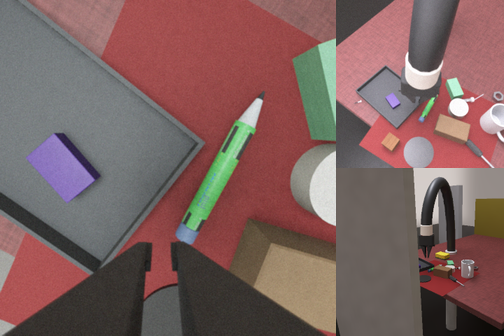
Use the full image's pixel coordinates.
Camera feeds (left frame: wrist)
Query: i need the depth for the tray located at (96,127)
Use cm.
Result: 18.3 centimetres
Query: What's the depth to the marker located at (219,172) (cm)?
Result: 17.6 centimetres
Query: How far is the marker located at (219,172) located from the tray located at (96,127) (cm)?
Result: 10.1 centimetres
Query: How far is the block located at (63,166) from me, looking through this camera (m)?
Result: 0.171 metres
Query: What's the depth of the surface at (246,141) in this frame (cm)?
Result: 17.4 centimetres
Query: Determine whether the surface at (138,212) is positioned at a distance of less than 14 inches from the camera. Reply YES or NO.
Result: YES
